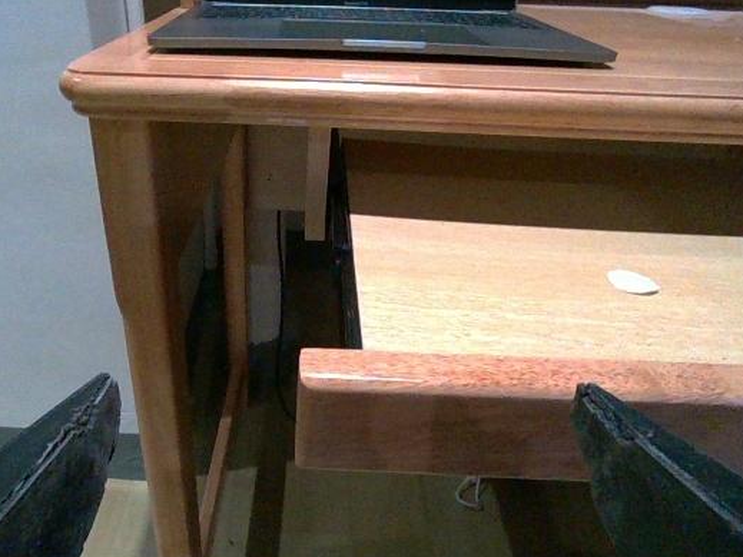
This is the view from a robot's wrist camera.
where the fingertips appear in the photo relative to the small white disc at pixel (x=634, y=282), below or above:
below
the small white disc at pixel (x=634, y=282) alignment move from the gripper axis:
right by 16.7 cm; down by 7.8 cm
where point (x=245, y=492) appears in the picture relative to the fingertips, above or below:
below
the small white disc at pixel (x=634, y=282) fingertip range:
25.5 cm
